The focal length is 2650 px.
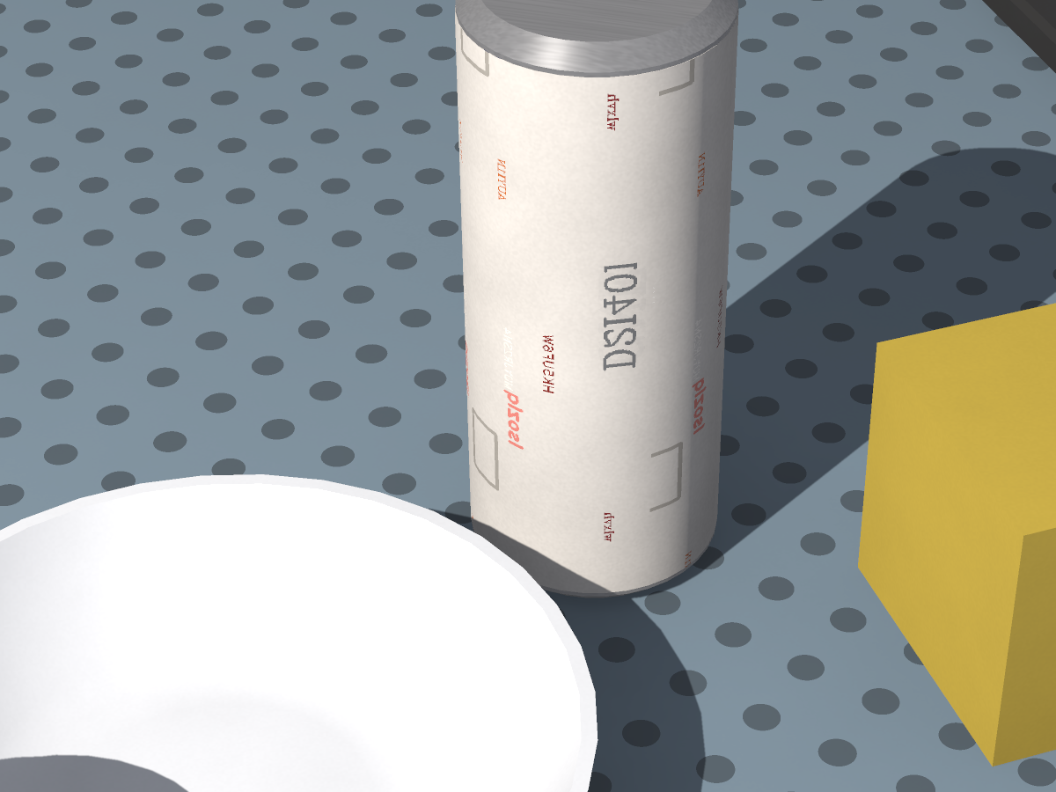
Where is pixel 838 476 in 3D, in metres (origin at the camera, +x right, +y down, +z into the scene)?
(0.069, 0.018, 0.589)

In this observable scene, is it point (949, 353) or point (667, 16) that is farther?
point (949, 353)

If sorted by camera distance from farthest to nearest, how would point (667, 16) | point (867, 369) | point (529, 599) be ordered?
point (867, 369) > point (529, 599) > point (667, 16)

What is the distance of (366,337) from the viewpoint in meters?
0.63

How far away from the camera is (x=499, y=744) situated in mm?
507

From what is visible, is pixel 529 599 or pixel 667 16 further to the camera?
pixel 529 599

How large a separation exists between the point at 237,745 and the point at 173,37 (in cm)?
28.6

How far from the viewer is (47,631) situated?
532mm

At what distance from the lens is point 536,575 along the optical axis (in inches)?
21.78

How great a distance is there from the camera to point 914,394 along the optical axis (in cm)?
51.6

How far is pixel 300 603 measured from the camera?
541 millimetres

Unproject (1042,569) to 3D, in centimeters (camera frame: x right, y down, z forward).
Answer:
(9.5, 3.2, 48.9)

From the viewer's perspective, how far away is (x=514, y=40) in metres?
0.48

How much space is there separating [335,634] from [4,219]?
0.19 meters

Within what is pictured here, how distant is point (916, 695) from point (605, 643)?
6.4 centimetres

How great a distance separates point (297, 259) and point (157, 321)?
1.62 inches

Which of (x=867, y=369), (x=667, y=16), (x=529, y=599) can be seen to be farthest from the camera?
(x=867, y=369)

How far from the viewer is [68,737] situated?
0.52 meters

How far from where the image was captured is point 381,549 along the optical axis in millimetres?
539

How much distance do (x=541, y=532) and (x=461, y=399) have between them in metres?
0.07

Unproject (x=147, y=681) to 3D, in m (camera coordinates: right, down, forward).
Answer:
(-0.076, 0.057, 0.533)

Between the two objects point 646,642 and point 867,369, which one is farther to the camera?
point 867,369

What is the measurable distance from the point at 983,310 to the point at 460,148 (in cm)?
17.8
